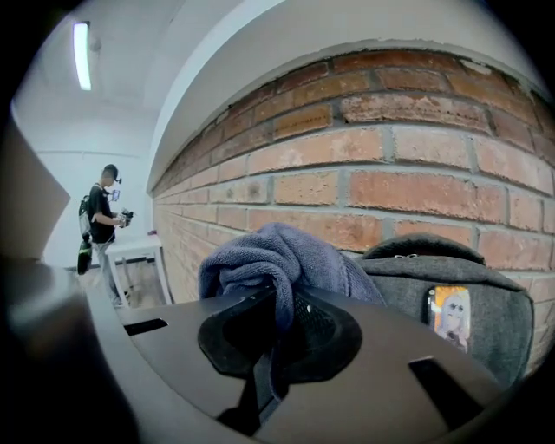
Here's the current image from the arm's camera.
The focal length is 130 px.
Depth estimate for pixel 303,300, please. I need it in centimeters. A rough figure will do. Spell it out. eight centimetres
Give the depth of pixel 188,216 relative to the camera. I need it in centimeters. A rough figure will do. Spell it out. forty-eight centimetres
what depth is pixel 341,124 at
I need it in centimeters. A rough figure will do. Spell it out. fifteen centimetres
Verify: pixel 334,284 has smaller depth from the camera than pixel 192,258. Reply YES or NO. YES
